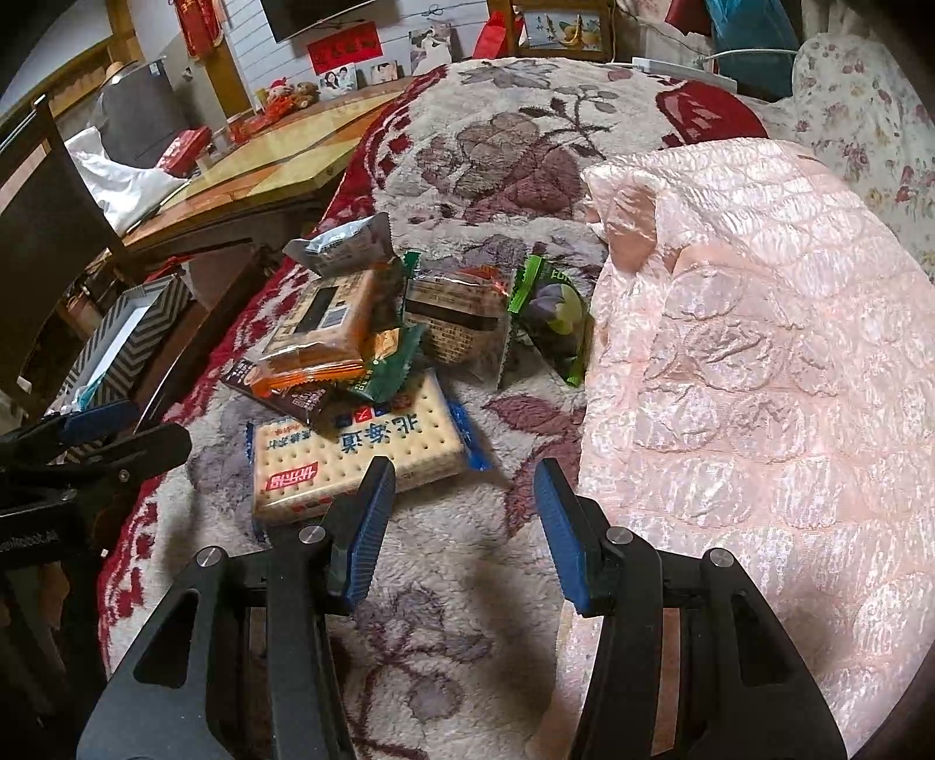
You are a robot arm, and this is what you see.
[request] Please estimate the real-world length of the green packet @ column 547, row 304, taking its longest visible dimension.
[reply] Around 6.2 centimeters
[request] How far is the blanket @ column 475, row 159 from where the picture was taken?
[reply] Around 31.2 centimeters
